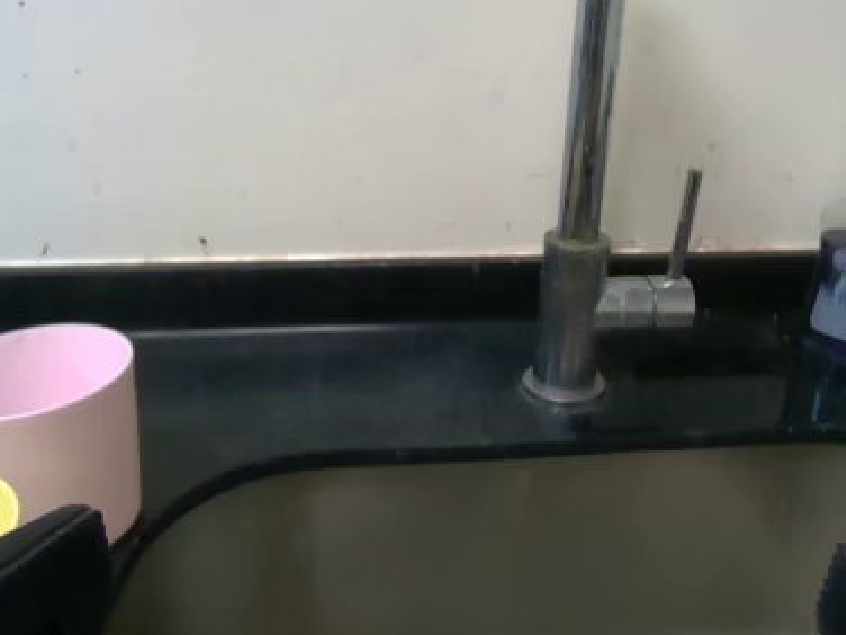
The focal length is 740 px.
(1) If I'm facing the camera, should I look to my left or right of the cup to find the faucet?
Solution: Left.
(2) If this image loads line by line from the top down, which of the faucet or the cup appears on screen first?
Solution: The faucet.
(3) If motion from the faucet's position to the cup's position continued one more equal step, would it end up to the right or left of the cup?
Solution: Left.
